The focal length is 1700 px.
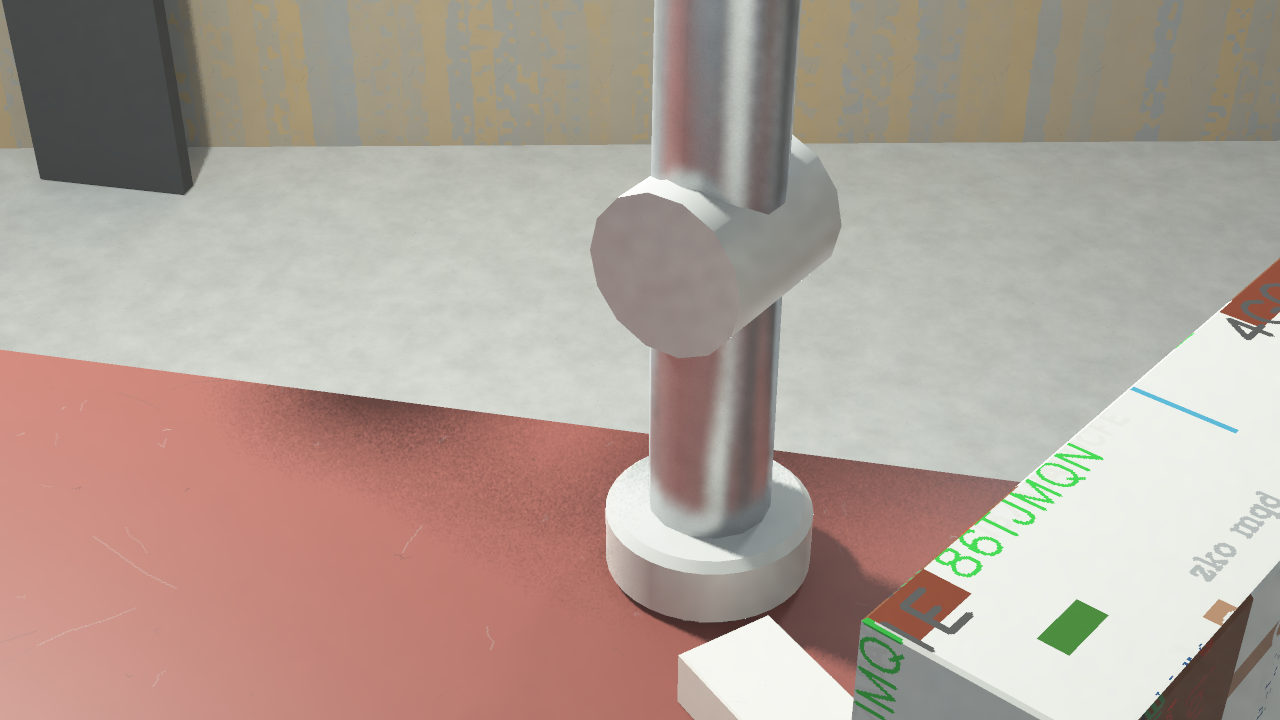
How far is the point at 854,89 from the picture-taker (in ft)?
10.507

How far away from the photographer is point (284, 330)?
2702 mm

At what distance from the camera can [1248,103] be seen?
10.605 feet

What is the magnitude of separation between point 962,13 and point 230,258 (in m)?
1.390

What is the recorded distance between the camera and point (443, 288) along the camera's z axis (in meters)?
2.811

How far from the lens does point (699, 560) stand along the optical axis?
28.57 inches

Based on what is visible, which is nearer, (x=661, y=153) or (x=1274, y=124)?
(x=661, y=153)

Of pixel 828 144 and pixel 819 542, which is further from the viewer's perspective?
pixel 828 144

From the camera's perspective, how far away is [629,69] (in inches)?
124.90

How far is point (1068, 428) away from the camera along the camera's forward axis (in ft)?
8.145

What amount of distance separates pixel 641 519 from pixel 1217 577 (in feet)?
1.468

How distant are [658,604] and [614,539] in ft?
0.113

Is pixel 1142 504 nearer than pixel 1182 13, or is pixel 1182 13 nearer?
pixel 1142 504

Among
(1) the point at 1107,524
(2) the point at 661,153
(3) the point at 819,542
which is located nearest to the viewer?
(1) the point at 1107,524

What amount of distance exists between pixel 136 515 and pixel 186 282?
2093 millimetres

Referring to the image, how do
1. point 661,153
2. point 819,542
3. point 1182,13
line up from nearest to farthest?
point 661,153, point 819,542, point 1182,13

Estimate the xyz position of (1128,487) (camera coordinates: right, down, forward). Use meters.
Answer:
(0.097, 0.025, 0.338)

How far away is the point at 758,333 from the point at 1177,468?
1.150 ft

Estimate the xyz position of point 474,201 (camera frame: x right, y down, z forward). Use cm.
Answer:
(-29.8, -28.6, 306.5)

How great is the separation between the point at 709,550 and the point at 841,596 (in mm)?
70

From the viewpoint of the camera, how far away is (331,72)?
10.386 ft

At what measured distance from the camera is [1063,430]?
2.479m

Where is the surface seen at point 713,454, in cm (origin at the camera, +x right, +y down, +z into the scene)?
(3.1, 4.0, 71.3)
